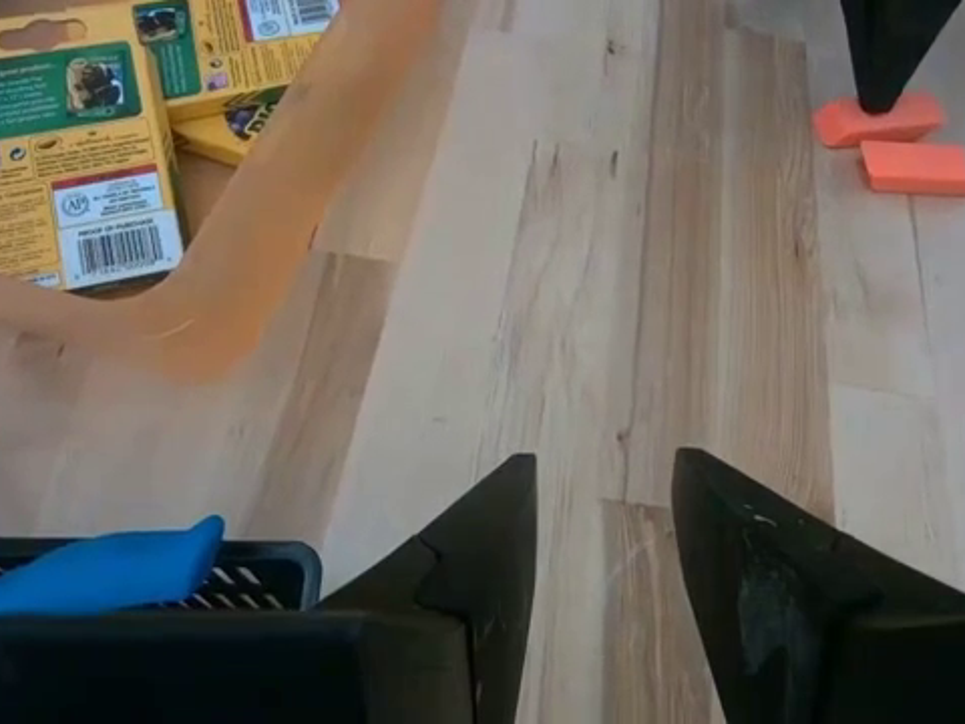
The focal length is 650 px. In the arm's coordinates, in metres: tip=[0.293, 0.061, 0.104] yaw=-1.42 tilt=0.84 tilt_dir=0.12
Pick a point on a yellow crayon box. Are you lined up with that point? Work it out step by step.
Yellow crayon box: at (59, 103)
Going straight down, the gripper lands at: (572, 595)
Offset right in the picture ≈ -0.201 m
Offset up in the picture ≈ 0.174 m
Picture right, in the arm's axes = (cos(yaw), sin(yaw)) = (cos(-1.42), sin(-1.42)) = (0.150, -0.989)
Picture up, in the arm's axes = (-sin(yaw), cos(yaw)) = (0.989, 0.150)
Move = offset right · picture right + offset up · picture up = -0.201 · (0.150, -0.989) + 0.174 · (0.989, 0.150) = (0.142, 0.225) m
Goal = tip + move = (0.293, 0.061) + (0.142, 0.225) = (0.435, 0.286) m
Distance to move = √(0.142² + 0.225²) = 0.266 m
Lined up (within 0.02 m)? 0.266 ≥ 0.02, so no
